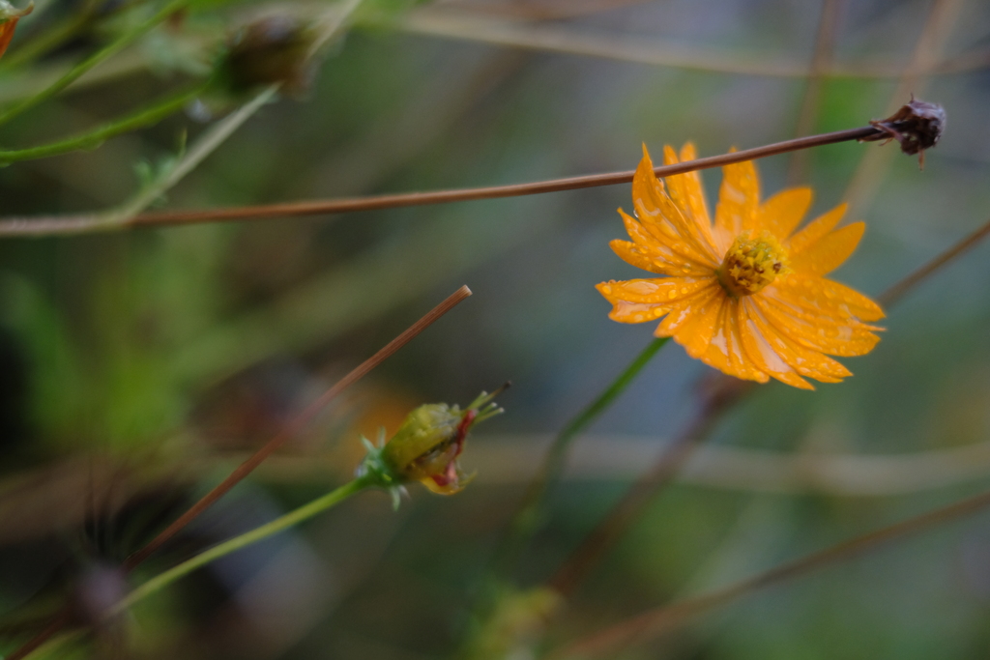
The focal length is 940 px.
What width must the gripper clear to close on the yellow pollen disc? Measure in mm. About 10 millimetres.
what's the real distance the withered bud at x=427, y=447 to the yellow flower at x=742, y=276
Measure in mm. About 63 millimetres.
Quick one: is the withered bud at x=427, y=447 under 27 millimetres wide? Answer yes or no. Yes.
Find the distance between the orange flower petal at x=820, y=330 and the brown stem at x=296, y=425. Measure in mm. About 92 millimetres.
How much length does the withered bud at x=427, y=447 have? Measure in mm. About 25 millimetres.
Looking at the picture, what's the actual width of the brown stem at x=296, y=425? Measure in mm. About 2 millimetres.
